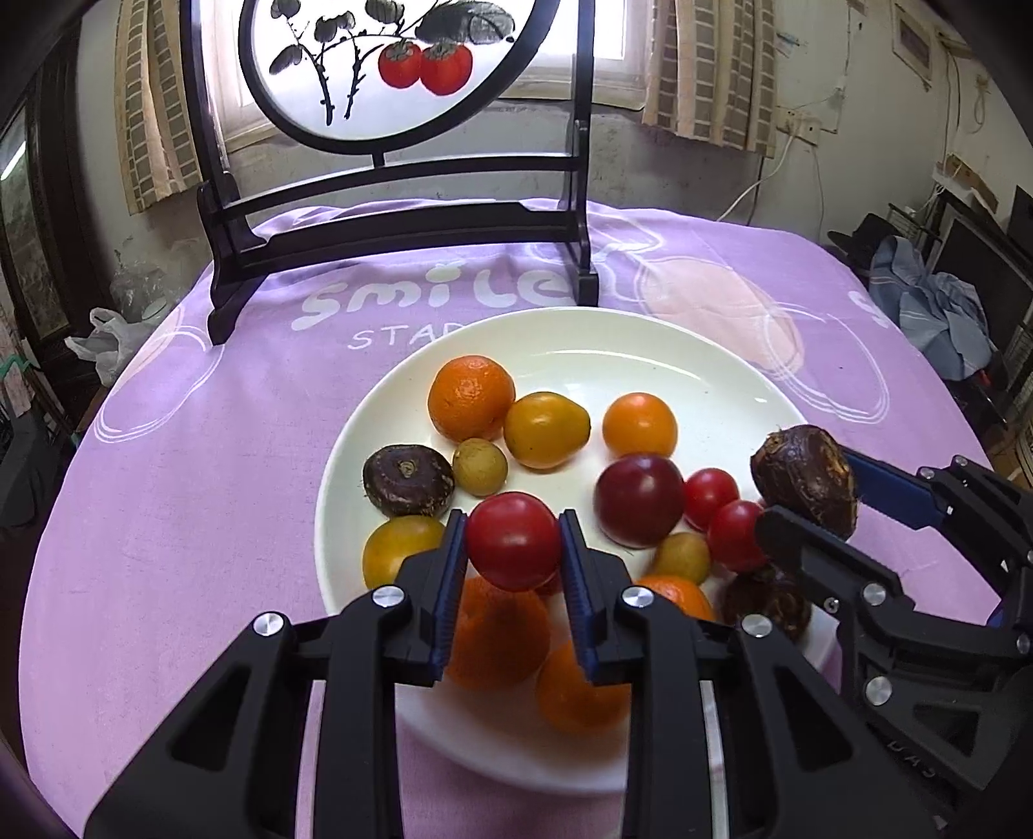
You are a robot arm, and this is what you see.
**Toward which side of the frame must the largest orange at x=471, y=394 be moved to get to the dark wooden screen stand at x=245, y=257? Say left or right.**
left

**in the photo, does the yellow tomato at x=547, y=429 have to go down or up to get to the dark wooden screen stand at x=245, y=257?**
up

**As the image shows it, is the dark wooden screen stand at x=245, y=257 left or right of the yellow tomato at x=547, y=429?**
left

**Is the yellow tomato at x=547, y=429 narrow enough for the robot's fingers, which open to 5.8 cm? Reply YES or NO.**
YES

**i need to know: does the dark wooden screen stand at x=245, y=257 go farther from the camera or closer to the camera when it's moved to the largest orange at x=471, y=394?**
closer

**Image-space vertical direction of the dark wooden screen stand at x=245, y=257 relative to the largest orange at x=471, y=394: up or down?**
up

